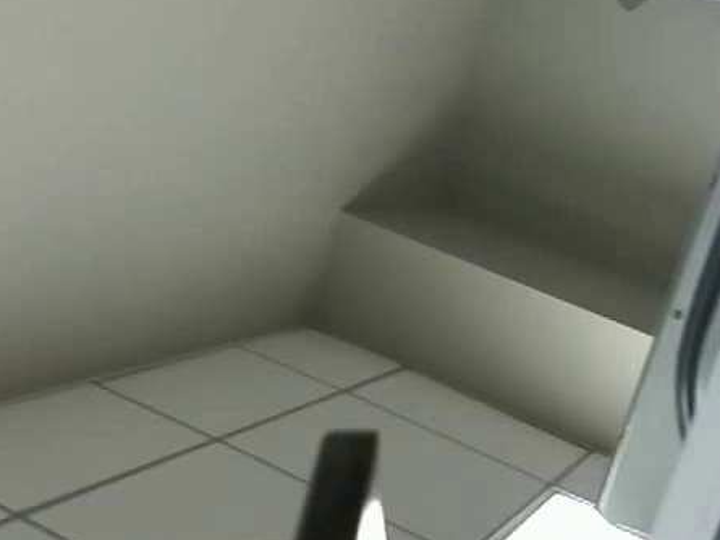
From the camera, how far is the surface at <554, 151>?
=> 3.58m
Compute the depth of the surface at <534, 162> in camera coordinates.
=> 3.60m
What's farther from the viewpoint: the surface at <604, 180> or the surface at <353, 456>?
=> The surface at <604, 180>
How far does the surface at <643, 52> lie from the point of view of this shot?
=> 3.47m
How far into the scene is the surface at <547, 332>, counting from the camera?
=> 3.17m
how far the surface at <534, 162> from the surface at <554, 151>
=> 0.07m
